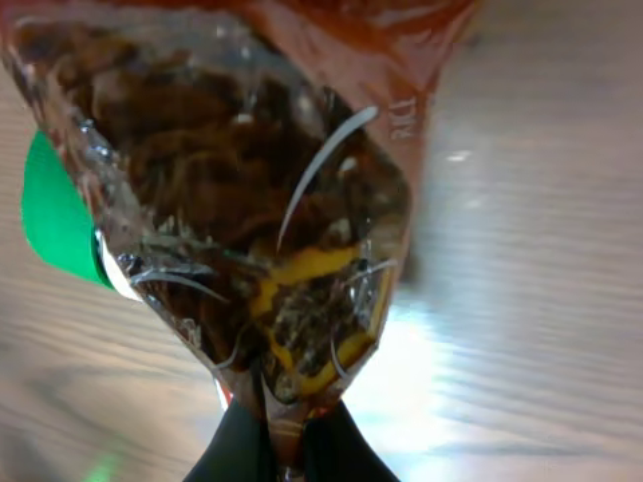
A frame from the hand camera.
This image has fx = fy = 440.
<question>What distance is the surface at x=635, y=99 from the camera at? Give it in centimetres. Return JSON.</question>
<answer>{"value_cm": 13.4}</answer>
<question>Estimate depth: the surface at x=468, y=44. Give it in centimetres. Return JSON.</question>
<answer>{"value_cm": 13.3}</answer>
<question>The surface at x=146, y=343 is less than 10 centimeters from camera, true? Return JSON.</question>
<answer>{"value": false}</answer>
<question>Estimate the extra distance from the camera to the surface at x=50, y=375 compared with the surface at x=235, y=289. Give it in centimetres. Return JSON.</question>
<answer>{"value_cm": 17.2}</answer>
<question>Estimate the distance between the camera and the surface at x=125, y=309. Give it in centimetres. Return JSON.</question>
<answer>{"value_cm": 20.5}</answer>
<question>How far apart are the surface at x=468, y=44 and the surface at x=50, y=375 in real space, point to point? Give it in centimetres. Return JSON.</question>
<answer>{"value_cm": 26.9}</answer>
